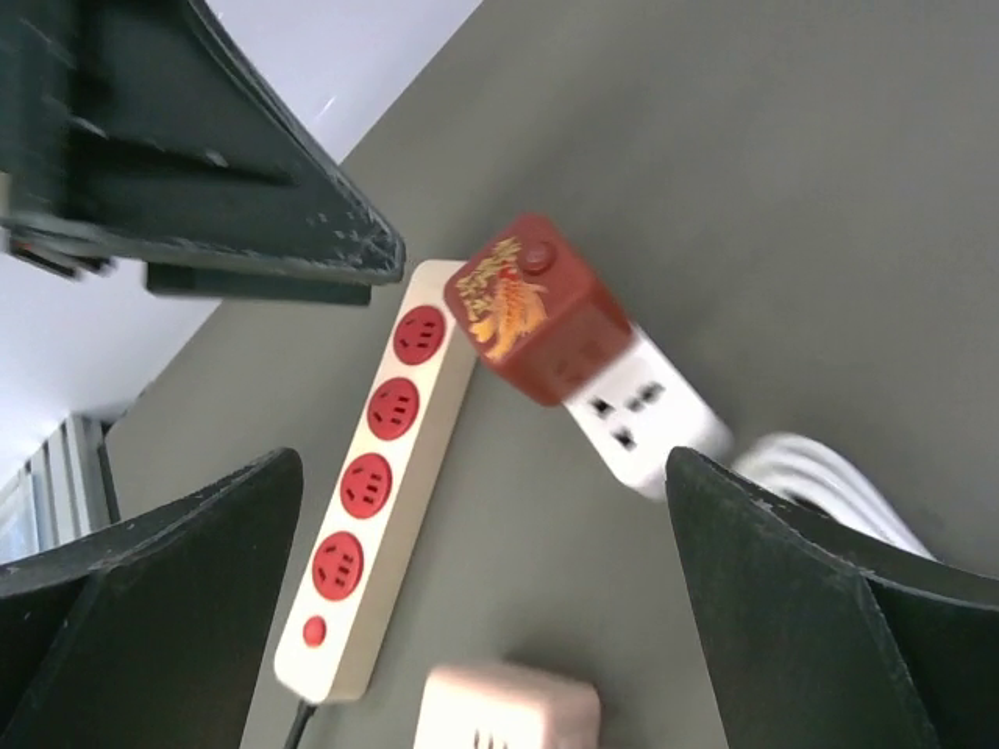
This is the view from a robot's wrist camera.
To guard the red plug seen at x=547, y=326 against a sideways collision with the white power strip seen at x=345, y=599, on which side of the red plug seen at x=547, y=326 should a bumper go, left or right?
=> Left
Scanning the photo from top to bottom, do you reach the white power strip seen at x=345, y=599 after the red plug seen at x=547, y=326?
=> Yes
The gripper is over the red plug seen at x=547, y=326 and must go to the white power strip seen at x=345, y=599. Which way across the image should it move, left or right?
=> Left
